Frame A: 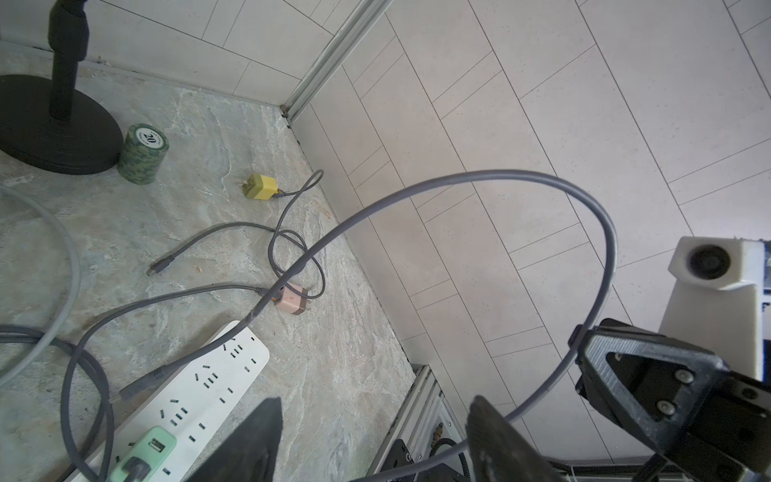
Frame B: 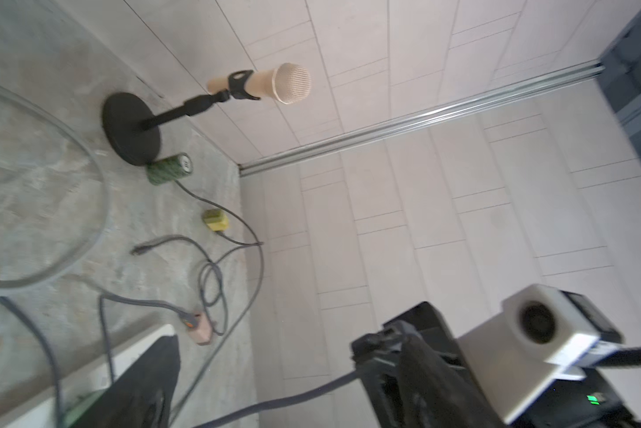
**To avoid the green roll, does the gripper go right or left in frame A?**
right

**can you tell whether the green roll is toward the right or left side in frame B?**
left

